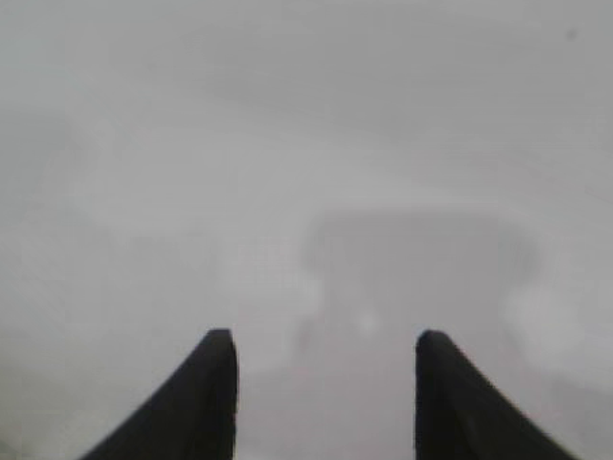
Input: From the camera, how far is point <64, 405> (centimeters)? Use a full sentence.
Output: Point <64, 405> is at a depth of 29.3 cm.
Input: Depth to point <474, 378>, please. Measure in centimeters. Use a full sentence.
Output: The distance from the camera to point <474, 378> is 10.3 cm.
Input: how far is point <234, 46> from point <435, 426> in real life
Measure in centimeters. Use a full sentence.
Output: Point <435, 426> and point <234, 46> sit about 23.3 cm from each other.
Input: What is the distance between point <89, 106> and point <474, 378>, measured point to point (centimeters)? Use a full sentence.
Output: Between point <89, 106> and point <474, 378>, the distance is 25.2 cm.
